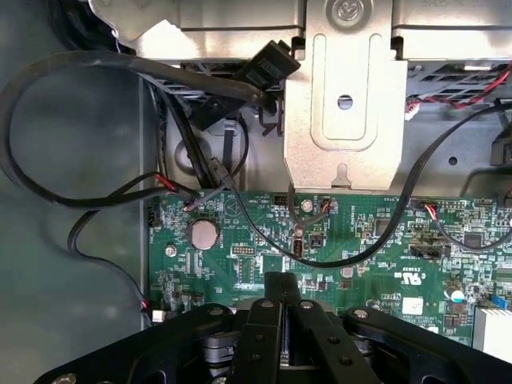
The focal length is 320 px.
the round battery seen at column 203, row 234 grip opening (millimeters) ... 22
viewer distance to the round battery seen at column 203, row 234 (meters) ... 0.218
